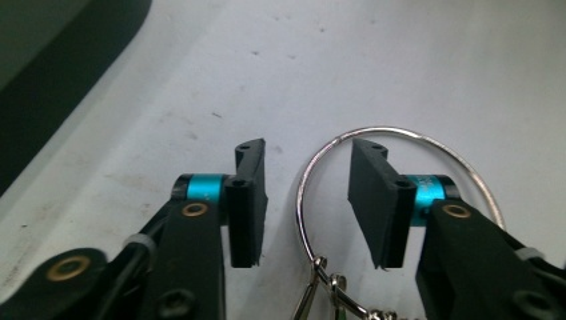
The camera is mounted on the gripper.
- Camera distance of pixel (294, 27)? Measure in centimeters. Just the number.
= 16.3
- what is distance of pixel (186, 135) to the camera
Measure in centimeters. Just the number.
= 12.9
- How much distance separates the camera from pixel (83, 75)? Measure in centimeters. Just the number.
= 12.5
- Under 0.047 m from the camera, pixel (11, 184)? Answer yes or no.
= No
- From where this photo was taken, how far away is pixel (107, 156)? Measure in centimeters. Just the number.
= 12.1
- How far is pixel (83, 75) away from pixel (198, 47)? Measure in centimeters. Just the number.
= 5.4
